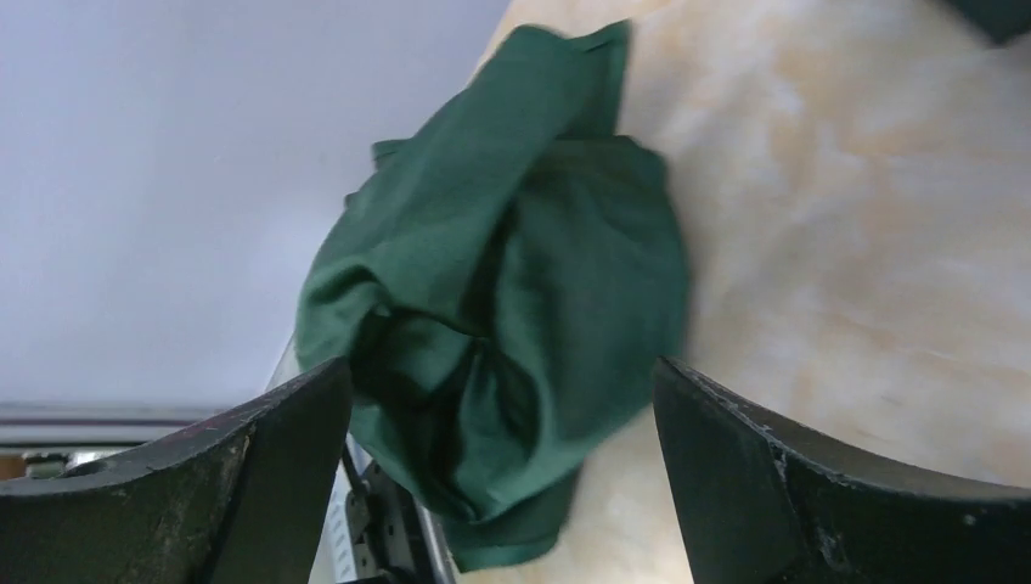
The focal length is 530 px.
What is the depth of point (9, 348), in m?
0.432
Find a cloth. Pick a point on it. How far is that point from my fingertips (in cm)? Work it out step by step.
Where the fingertips would meet: pixel (501, 368), depth ≈ 14.9 cm
Cloth: pixel (495, 286), depth ≈ 17.7 cm
Forward = object depth - fingertip depth = 17.7 - 14.9 = 2.8 cm
Right of the fingertips ≈ -0.3 cm
Down from the fingertips ≈ -2.4 cm
Total distance = sqrt(forward^2 + right^2 + down^2) = sqrt(2.8^2 + (-0.3)^2 + (-2.4)^2) = 3.7 cm
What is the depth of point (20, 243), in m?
0.376
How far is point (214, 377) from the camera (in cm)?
53.9
